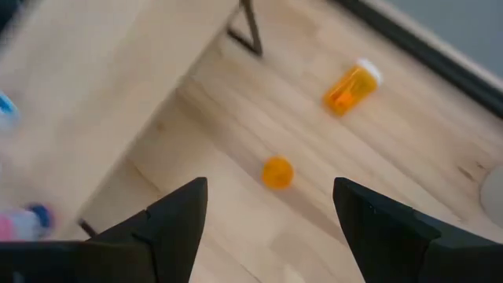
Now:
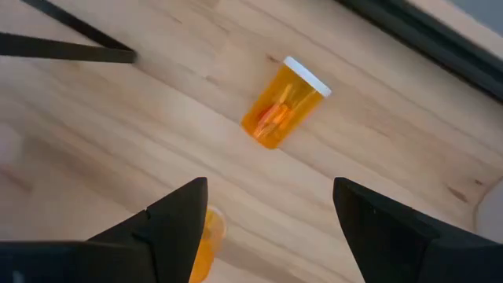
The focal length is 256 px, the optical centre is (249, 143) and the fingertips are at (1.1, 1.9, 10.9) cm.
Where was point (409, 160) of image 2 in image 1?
[430, 142]
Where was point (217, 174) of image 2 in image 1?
[297, 136]
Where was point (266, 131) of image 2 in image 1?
[336, 105]
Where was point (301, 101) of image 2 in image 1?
[359, 91]
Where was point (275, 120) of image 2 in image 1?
[342, 101]
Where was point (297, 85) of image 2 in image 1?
[359, 80]
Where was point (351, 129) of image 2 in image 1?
[390, 115]
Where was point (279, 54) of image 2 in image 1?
[349, 63]
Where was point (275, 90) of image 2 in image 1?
[345, 81]
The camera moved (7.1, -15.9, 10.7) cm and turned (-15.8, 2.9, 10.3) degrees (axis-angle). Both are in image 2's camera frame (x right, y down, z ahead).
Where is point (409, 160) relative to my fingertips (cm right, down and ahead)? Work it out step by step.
In image 1: (430, 142)
Lens distortion: small
Corrected for the turn = (430, 142) rotated by (15.8, -2.9, -10.3) degrees = (411, 38)
Disparity in y = 38 - 160 = -122 px
Pixels from centre = 38 - 143 = -105 px
Depth = (focal length * move down - pixels from centre * move ahead) / disparity = (256 * (-15.9) - (-105) * 10.7) / (-122) = (-4070.4 - (-1123.5)) / (-122) = -2946.9 / (-122) = 24.2 cm
Right of the camera ~ 15.4 cm
Down from the camera ~ 1.6 cm
Offset = (right, down, depth) - fingertips = (15.4, 1.6, 24.2) - (1.1, 1.9, 10.9) = (14.3, -0.3, 13.3) cm
Between the fingers? no
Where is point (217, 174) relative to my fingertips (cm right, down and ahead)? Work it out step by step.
In image 1: (297, 136)
Lens distortion: small
Corrected for the turn = (297, 136) rotated by (15.8, -2.9, -10.3) degrees = (277, 56)
Disparity in y = 56 - 174 = -118 px
Pixels from centre = 56 - 143 = -87 px
Depth = (focal length * move down - pixels from centre * move ahead) / disparity = (256 * (-15.9) - (-87) * 10.7) / (-118) = (-4070.4 - (-930.9)) / (-118) = -3139.5 / (-118) = 26.6 cm
Right of the camera = (x - centre x) * depth / focal length = (217 - 249) * 26.6 / 256 = -3.3 cm
Down from the camera = (y - centre y) * depth / focal length = (174 - 143) * 26.6 / 256 = 3.2 cm
Offset = (right, down, depth) - fingertips = (-3.3, 3.2, 26.6) - (1.1, 1.9, 10.9) = (-4.4, 1.3, 15.7) cm
Between the fingers? no
